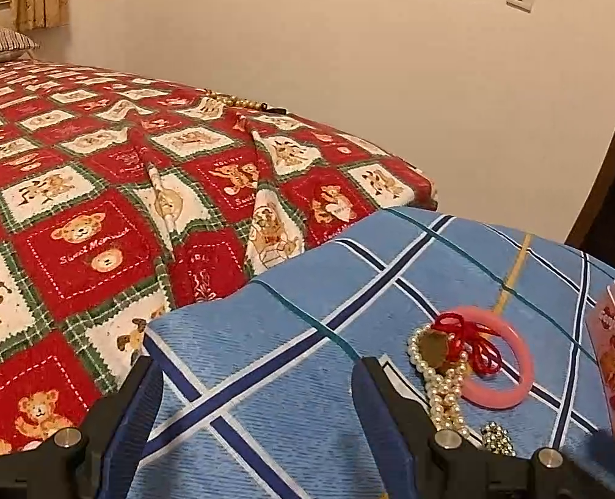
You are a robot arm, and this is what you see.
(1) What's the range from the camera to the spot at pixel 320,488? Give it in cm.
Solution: 12.5 cm
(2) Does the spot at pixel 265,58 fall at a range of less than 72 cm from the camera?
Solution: No
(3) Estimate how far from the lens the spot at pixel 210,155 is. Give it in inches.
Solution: 13.9 in
